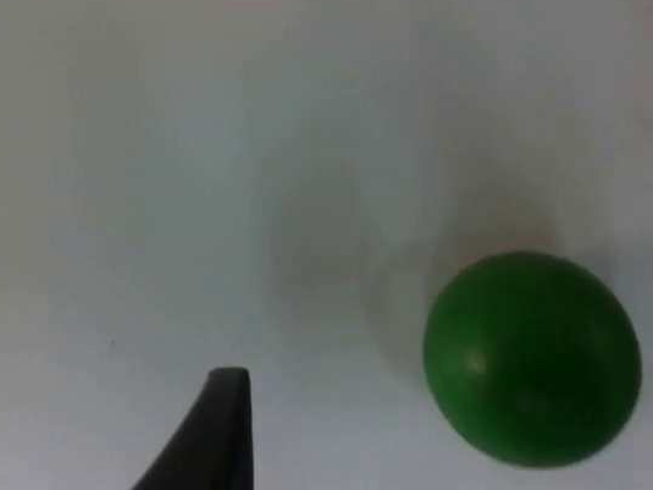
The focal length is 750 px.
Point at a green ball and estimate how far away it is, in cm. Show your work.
Location: (532, 350)
Opposite edges: (459, 433), (606, 286)
Size in pixels = √((606 - 459)² + (433 - 286)²) = 208 px
Real size ≈ 4.2 cm
Depth = focal length · real size / size in pixels = 750 · 4.2 / 208 = 15.1 cm
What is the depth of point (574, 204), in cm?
18.7
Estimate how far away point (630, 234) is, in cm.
18.7
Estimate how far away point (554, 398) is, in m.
0.14
